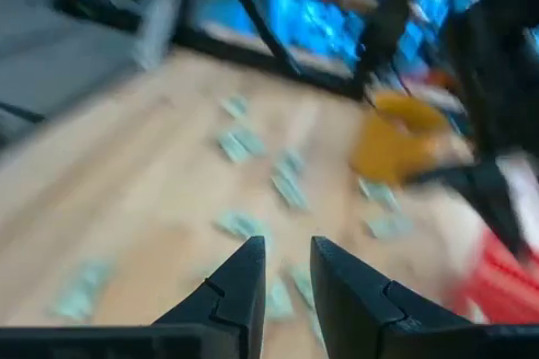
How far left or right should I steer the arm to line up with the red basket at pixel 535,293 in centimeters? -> Right: 25.9 cm.
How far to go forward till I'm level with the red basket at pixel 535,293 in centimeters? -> Roughly 19.7 cm.
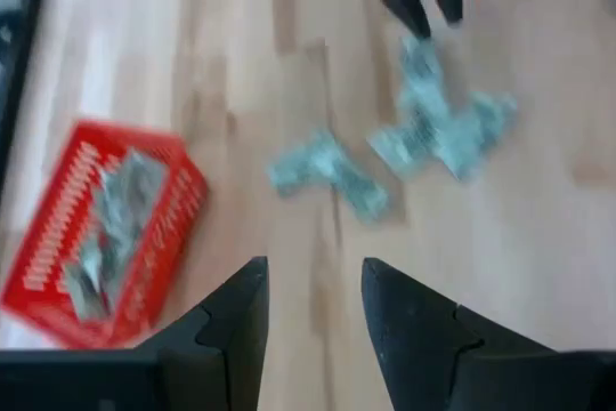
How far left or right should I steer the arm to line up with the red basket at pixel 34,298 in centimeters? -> Left: 19.9 cm.
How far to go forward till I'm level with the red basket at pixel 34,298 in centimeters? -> Roughly 14.1 cm.
